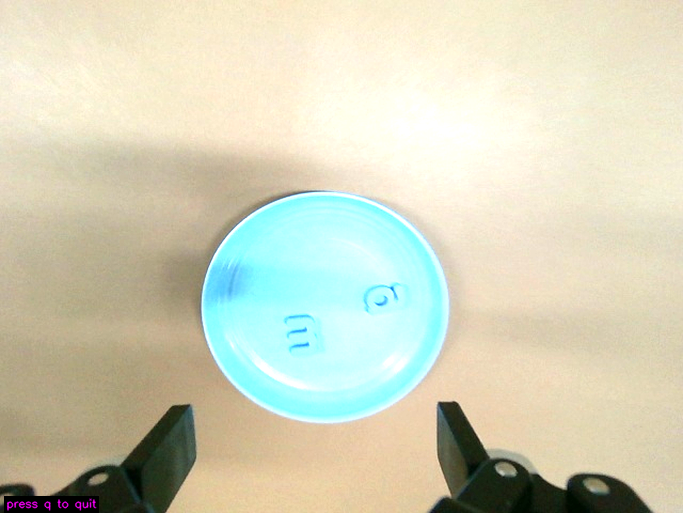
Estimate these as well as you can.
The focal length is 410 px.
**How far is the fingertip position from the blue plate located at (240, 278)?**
approximately 7.6 inches

